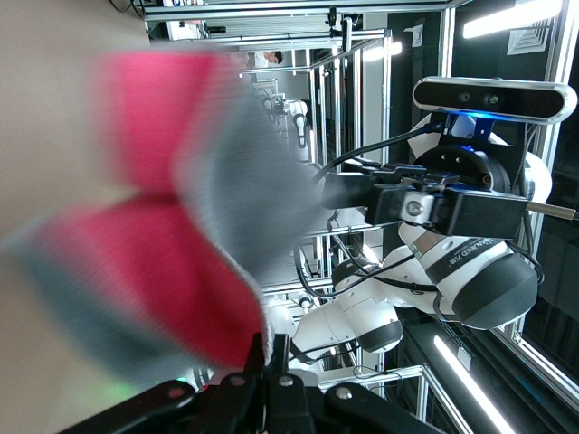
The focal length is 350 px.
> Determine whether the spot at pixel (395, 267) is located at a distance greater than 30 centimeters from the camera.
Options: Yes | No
Yes
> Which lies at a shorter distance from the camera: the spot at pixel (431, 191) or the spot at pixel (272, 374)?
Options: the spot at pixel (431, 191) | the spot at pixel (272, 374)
the spot at pixel (272, 374)
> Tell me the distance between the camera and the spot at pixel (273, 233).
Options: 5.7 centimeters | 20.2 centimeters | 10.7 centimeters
20.2 centimeters
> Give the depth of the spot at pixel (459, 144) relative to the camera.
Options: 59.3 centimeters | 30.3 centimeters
30.3 centimeters
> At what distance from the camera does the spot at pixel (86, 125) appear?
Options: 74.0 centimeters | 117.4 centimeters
74.0 centimeters
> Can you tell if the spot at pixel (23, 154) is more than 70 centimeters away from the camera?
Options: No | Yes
No
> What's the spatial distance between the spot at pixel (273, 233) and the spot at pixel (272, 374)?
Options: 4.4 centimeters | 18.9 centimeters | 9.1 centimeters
9.1 centimeters
